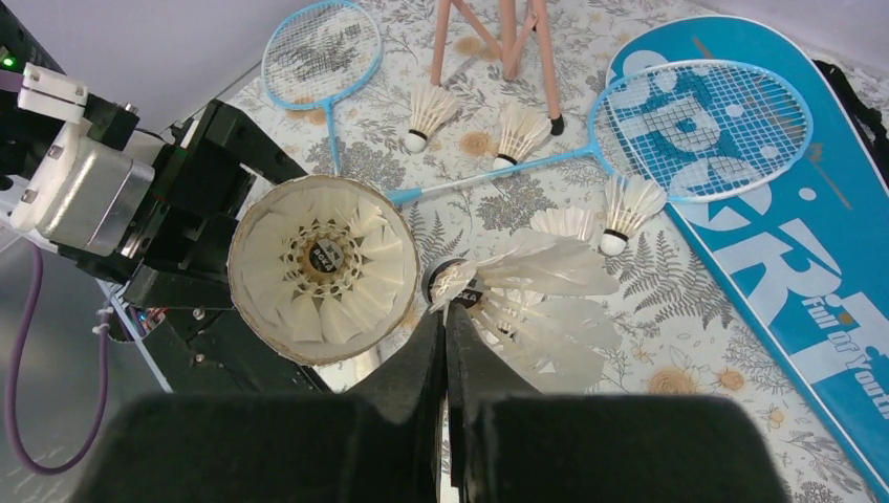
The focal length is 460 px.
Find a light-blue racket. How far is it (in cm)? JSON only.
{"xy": [322, 55], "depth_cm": 71.4}
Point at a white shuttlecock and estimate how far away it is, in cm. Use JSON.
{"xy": [322, 254], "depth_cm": 17.0}
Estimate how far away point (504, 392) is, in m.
0.078
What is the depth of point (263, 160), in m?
0.262
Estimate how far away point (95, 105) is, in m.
0.180
